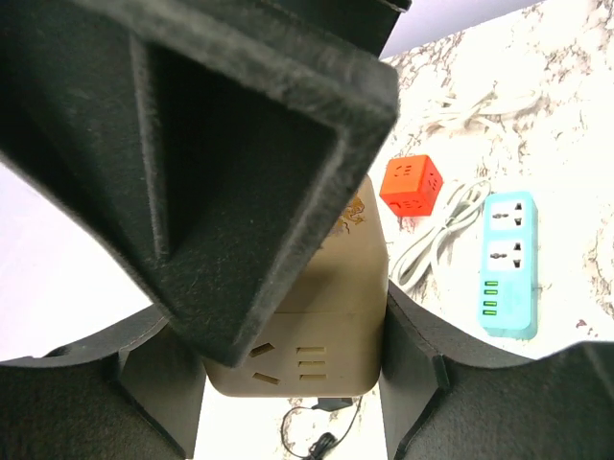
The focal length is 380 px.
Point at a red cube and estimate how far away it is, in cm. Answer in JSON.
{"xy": [413, 187], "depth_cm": 47.5}
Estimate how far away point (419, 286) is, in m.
0.466
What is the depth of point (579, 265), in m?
0.372
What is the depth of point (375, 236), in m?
0.104
